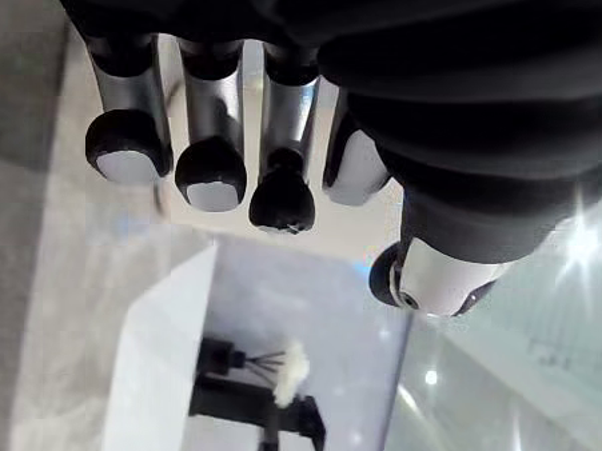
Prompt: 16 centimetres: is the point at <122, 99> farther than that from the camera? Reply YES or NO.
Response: NO

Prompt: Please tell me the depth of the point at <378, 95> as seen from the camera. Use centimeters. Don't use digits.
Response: Seven centimetres

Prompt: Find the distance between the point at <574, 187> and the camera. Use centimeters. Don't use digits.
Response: Six centimetres

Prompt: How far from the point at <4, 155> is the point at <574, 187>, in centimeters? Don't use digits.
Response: Eleven centimetres

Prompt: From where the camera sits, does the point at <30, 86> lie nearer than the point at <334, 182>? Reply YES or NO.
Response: YES

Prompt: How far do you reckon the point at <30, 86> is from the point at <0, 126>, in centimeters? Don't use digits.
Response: One centimetre

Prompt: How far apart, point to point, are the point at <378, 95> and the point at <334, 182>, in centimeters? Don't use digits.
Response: Five centimetres

